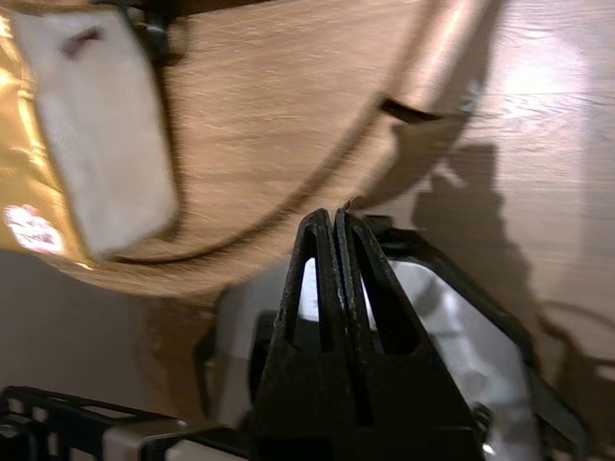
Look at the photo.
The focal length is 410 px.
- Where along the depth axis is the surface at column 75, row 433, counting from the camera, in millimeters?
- 479 millimeters
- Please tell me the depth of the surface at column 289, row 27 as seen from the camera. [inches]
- 6.2 inches
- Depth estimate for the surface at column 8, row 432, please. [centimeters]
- 48.7 centimeters
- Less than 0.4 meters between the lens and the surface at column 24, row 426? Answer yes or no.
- no
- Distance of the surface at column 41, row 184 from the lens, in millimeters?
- 156 millimeters
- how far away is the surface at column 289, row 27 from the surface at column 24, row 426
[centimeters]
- 59.0 centimeters
